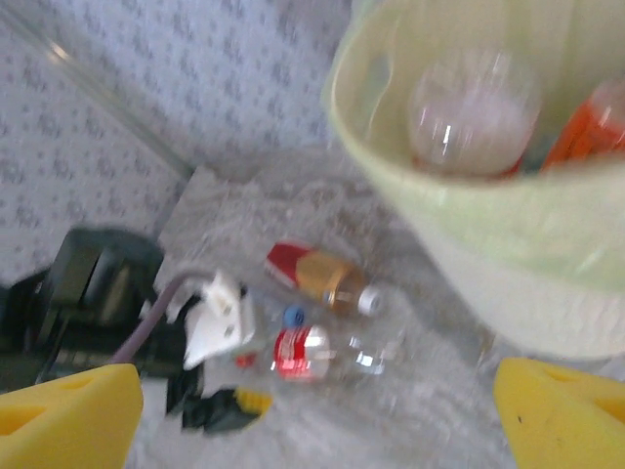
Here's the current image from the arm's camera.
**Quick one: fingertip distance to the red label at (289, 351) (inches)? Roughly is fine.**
15 in

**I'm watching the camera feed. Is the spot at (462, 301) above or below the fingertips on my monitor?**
above

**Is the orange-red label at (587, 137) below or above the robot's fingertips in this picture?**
above

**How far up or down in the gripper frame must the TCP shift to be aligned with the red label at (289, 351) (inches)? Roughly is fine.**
down: 10 in

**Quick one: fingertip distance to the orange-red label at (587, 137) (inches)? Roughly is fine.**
8 in

